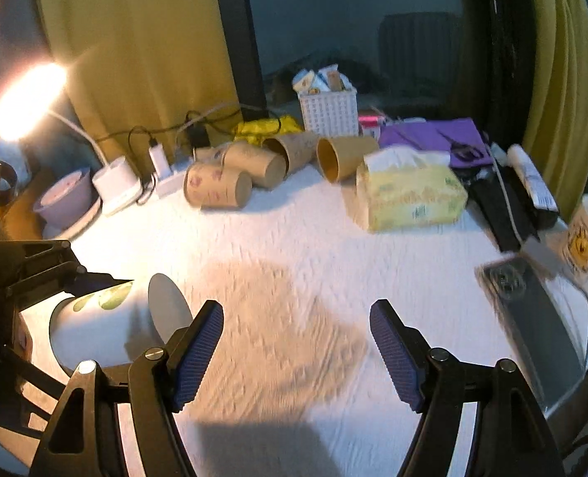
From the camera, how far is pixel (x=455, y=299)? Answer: 19.8 cm
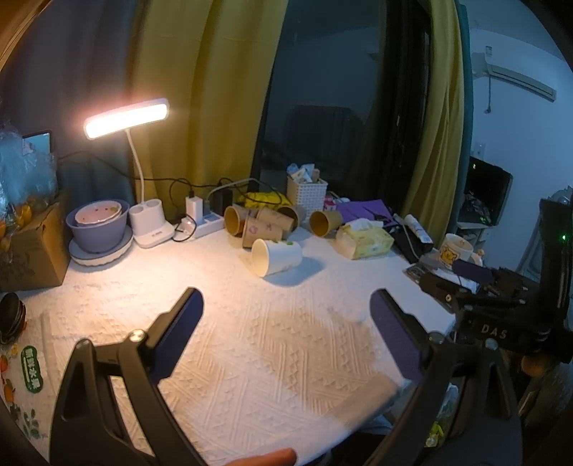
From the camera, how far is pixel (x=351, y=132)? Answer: 93.1 cm
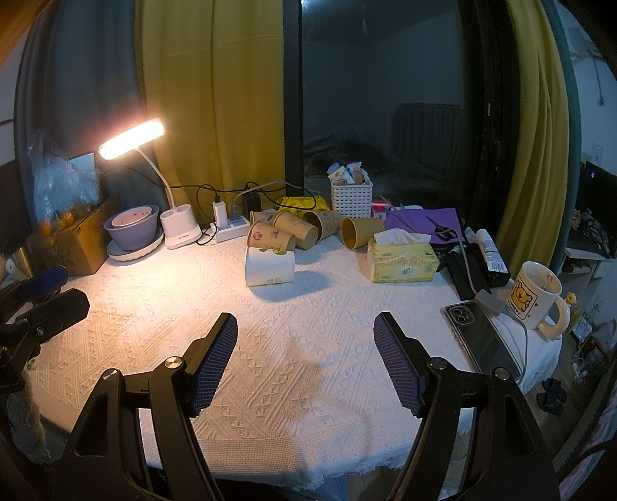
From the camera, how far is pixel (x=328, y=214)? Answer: 53.3 cm
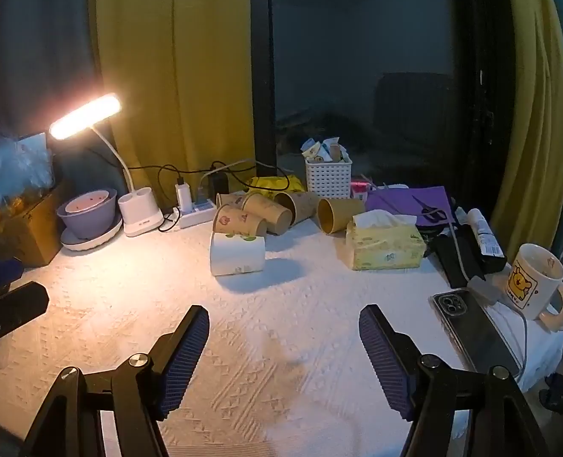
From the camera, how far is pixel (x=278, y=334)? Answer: 30.0 cm
